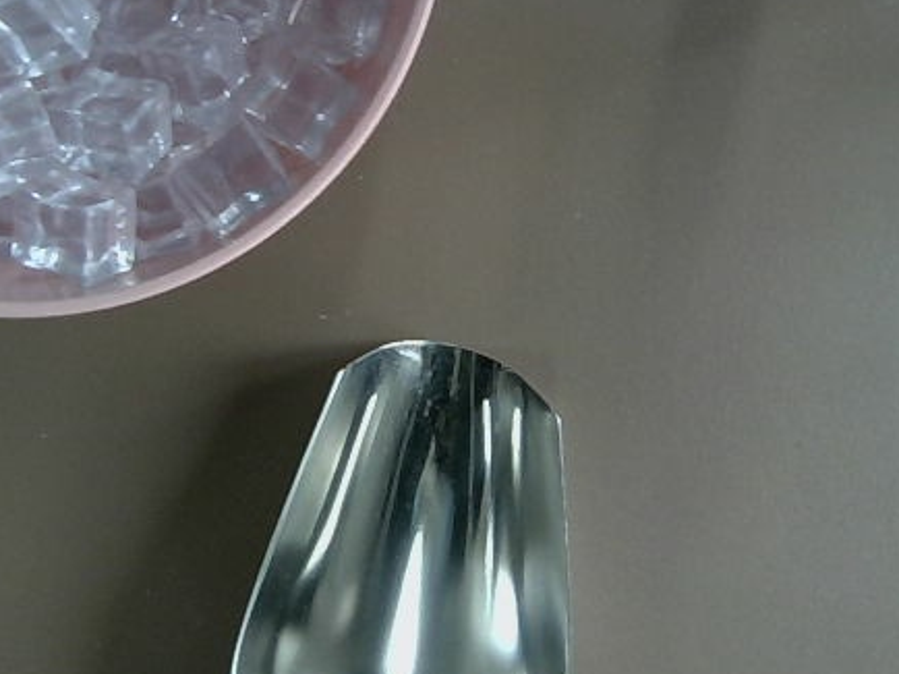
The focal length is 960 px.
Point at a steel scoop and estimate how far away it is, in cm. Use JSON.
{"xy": [404, 637], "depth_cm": 29.2}
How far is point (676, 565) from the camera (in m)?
0.317
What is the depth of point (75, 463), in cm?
31.7
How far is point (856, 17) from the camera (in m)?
0.311
